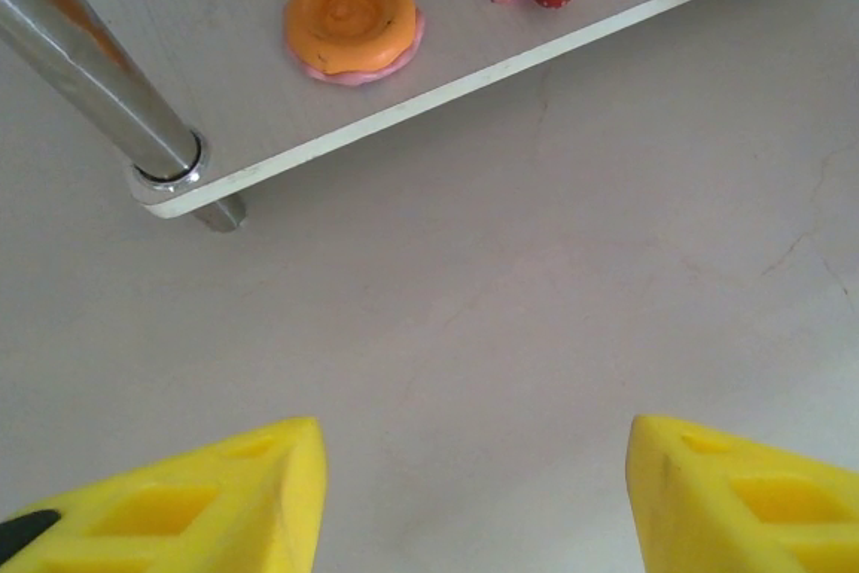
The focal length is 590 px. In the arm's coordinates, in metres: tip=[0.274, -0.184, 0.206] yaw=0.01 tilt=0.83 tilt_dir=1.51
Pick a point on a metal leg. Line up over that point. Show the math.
Metal leg: at (40, 14)
Going straight down, the gripper lands at: (445, 457)
Gap right in the picture ~ -0.113 m
Gap up in the picture ~ 0.108 m
Picture right, in the arm's axes = (cos(yaw), sin(yaw)) = (cos(0.01), sin(0.01)) = (1.000, 0.010)
Picture up, in the arm's axes = (-sin(yaw), cos(yaw)) = (-0.010, 1.000)
Move = gap right * picture right + gap up * picture up = -0.113 * (1.000, 0.010) + 0.108 * (-0.010, 1.000) = (-0.114, 0.107) m
Target = tip + move = (0.274, -0.184) + (-0.114, 0.107) = (0.160, -0.077) m
Distance to move = sqrt((-0.114)**2 + 0.107**2) = 0.156 m
Lined up to begin with (within 0.02 m)? 0.156 >= 0.02, so no
